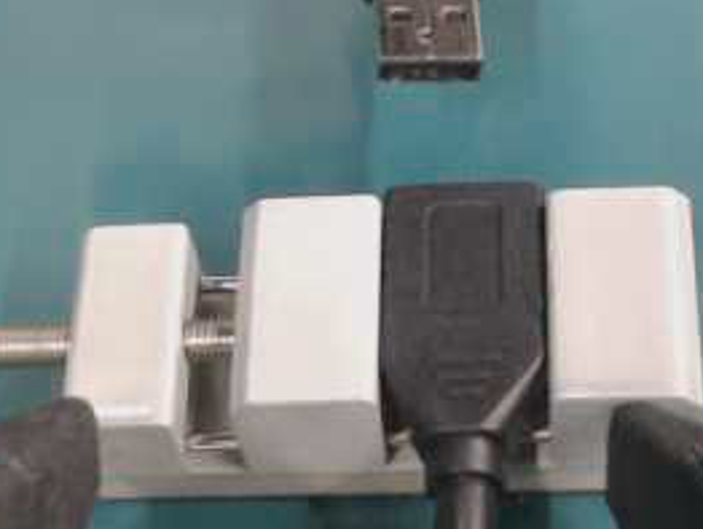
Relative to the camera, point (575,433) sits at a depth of 165 mm.
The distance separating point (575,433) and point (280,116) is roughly 65 mm.
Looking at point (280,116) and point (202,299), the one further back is point (280,116).
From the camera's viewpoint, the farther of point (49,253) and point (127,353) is point (49,253).
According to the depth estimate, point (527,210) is 171 mm from the camera.
